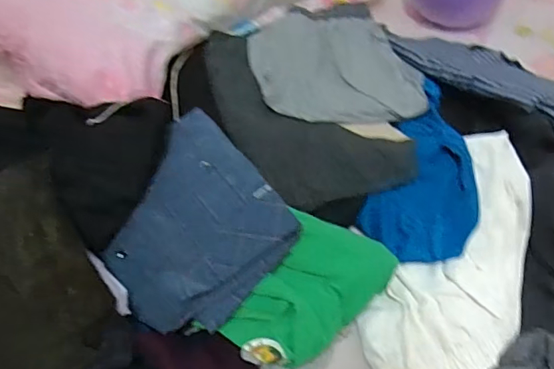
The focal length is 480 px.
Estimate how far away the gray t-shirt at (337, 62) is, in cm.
72.1
